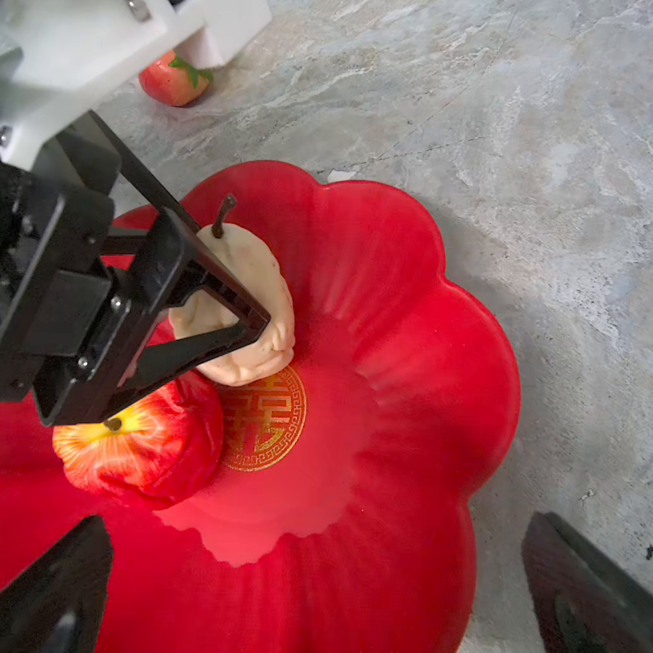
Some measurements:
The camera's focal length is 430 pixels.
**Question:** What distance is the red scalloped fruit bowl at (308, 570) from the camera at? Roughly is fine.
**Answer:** It's 189mm away.

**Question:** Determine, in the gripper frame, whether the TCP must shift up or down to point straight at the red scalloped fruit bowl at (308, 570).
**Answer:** Go down.

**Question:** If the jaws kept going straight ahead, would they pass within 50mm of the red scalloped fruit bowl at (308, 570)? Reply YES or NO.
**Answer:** NO.

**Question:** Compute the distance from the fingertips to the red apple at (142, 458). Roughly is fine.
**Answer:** Close to 112mm.

